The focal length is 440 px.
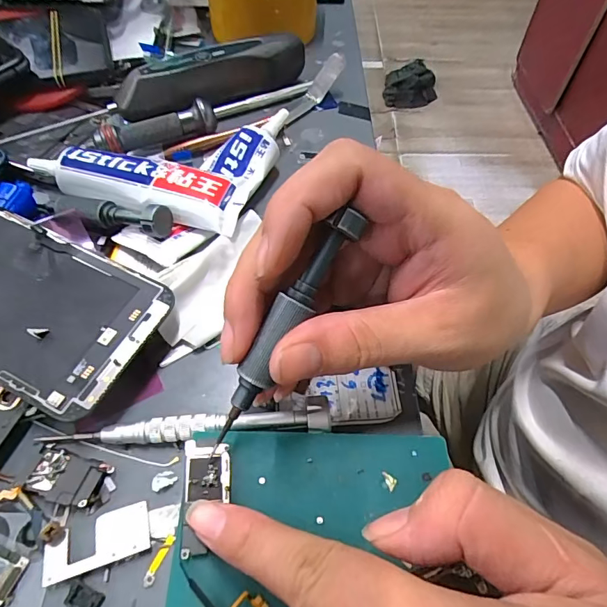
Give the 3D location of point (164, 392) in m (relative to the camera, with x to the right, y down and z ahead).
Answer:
(-0.067, 0.043, 0.211)

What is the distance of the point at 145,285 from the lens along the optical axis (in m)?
0.22

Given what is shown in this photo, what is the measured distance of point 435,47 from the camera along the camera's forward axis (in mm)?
1826

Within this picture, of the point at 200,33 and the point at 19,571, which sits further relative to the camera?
the point at 200,33

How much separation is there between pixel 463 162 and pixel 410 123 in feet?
0.80

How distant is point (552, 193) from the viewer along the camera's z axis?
1.194 feet

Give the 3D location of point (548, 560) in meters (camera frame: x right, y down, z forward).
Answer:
(0.064, 0.067, 0.114)

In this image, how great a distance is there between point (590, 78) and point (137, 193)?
1.46 meters

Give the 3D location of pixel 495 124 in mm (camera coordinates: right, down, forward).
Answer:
(682, -633, 1556)

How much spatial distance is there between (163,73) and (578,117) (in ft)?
4.67

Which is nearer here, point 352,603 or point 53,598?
point 352,603

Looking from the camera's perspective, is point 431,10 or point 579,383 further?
point 431,10

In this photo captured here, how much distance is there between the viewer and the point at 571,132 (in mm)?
1346

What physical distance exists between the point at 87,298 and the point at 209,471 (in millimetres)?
105

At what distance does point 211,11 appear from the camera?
396 mm

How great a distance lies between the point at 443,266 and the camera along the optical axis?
0.17 m

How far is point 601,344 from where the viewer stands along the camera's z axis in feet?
0.95

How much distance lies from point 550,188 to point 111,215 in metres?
0.34

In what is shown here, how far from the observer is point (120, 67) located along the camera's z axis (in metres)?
0.34

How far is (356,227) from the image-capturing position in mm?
156

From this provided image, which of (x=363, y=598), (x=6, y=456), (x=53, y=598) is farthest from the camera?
(x=6, y=456)

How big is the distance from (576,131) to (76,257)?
1537 millimetres

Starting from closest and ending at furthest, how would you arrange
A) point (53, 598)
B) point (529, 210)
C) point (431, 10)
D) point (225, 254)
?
1. point (53, 598)
2. point (225, 254)
3. point (529, 210)
4. point (431, 10)
